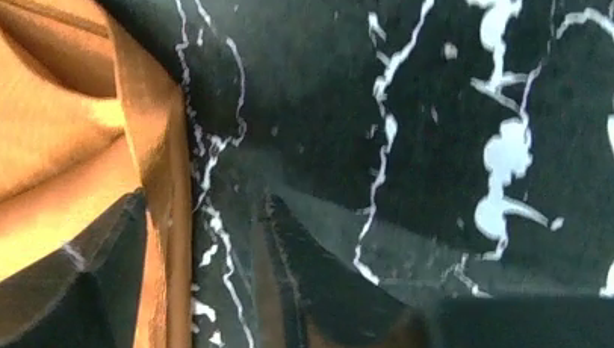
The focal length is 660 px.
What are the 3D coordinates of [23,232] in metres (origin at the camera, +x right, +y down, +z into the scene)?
(-0.098, 0.020, 0.218)

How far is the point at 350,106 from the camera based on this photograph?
13.9 centimetres

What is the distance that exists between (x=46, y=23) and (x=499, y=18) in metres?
0.111

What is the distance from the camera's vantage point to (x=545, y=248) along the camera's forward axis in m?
0.139

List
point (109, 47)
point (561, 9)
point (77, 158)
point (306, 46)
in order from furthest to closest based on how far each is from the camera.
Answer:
point (77, 158), point (109, 47), point (306, 46), point (561, 9)

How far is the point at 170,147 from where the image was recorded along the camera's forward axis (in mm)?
159

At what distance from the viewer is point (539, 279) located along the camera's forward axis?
5.66 inches

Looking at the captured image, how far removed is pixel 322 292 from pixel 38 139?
0.133 metres

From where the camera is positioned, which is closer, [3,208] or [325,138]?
[325,138]

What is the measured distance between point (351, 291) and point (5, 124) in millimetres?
147

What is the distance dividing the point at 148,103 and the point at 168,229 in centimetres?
3.9

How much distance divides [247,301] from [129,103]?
75 millimetres

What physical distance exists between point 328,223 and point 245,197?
23mm

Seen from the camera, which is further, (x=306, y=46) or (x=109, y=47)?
(x=109, y=47)

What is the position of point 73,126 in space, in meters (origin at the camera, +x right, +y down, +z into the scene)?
(-0.066, -0.013, 0.178)

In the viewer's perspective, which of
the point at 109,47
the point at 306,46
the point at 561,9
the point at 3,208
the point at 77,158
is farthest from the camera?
the point at 3,208

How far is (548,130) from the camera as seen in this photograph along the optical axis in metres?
0.124

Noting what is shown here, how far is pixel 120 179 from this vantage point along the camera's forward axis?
17.7cm

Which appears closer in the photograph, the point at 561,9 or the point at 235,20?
the point at 561,9

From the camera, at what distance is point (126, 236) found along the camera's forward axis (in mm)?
120

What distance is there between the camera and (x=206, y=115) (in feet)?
0.521

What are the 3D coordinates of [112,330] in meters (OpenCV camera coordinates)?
(-0.032, 0.025, 0.105)

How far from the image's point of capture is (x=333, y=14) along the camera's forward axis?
0.128 m
